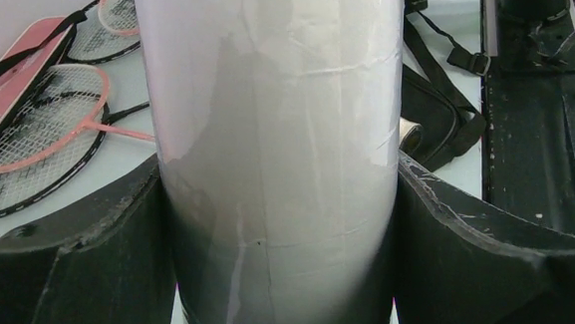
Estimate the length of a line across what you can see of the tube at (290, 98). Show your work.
Actual size ≈ 5.3 cm
Endpoints: (150, 98), (399, 98)
Apparent size = 399 − 150 = 249 px
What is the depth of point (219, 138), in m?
0.08
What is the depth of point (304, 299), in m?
0.09
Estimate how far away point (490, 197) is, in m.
0.33
